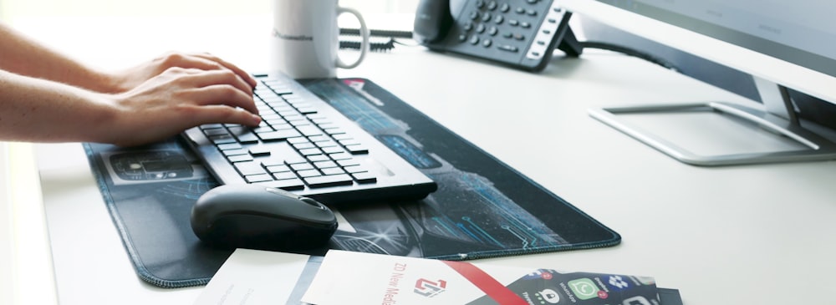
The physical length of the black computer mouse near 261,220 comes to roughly 10 cm.
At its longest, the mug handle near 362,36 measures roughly 6 cm.
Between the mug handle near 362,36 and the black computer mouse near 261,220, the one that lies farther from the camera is the mug handle.
